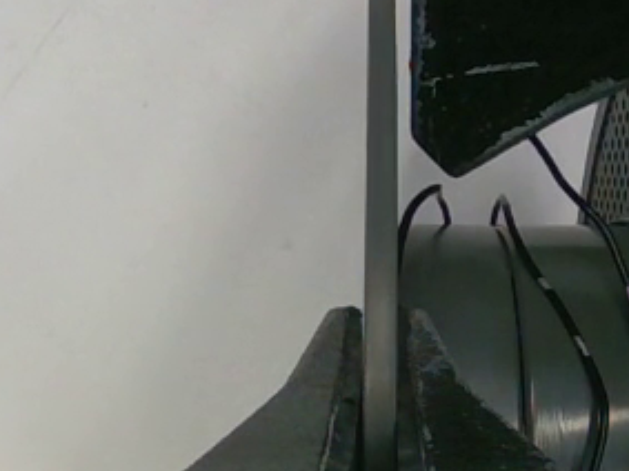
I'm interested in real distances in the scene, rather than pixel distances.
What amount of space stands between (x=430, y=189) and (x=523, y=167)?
0.04 meters

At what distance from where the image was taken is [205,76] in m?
0.37

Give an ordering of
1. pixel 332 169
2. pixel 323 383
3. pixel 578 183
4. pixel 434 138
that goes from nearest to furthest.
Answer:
pixel 323 383, pixel 434 138, pixel 578 183, pixel 332 169

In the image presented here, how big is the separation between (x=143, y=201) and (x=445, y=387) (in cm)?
27.6

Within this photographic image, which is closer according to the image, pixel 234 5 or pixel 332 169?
pixel 332 169

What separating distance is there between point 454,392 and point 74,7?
33.3 cm

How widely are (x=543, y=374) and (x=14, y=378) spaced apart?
25.7cm

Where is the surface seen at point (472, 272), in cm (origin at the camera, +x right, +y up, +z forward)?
(3.0, -0.8, 18.6)

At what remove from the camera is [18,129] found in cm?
39.9

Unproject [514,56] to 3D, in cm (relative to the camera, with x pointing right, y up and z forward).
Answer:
(3.2, 2.9, 15.7)

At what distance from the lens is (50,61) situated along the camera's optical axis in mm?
400

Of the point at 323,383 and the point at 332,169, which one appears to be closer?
the point at 323,383

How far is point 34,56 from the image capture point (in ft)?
1.32

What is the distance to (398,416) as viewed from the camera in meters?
0.10

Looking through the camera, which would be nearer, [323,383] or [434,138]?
[323,383]

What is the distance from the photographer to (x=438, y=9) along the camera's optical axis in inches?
6.26

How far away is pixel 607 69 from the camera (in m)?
0.15

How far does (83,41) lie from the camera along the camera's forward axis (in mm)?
397

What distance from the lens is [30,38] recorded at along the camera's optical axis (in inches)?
15.99

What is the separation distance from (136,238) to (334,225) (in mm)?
78

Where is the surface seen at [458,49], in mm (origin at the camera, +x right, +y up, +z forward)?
(24, 30, 162)

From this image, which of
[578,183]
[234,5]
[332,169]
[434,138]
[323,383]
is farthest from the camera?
[234,5]

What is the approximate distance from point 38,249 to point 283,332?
0.11 metres
